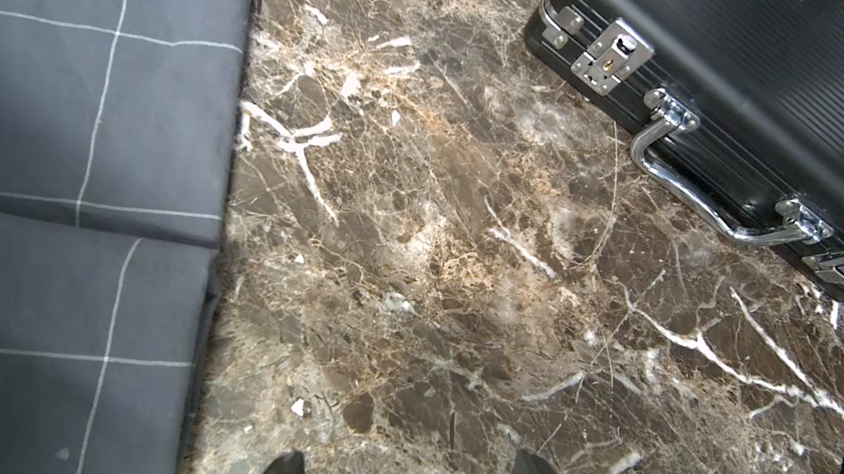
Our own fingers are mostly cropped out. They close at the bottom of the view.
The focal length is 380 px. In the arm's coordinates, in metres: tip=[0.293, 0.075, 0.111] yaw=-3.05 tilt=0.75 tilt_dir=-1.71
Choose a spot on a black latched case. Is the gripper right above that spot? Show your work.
Black latched case: pixel (808, 51)
Going straight down, the gripper lands at: (364, 413)
Error right in the picture ≈ 0.252 m
Error up in the picture ≈ 0.192 m
Picture right, in the arm's axes = (cos(yaw), sin(yaw)) = (cos(-3.05), sin(-3.05)) = (-0.996, -0.091)
Picture up, in the arm's axes = (-sin(yaw), cos(yaw)) = (0.091, -0.996)
Move = error right * picture right + error up * picture up = 0.252 * (-0.996, -0.091) + 0.192 * (0.091, -0.996) = (-0.234, -0.214) m
New position = tip + move = (0.293, 0.075) + (-0.234, -0.214) = (0.059, -0.139) m
Length of the move = sqrt((-0.234)^2 + (-0.214)^2) = 0.317 m
Lined up (within 0.02 m)? 0.317 >= 0.02, so no
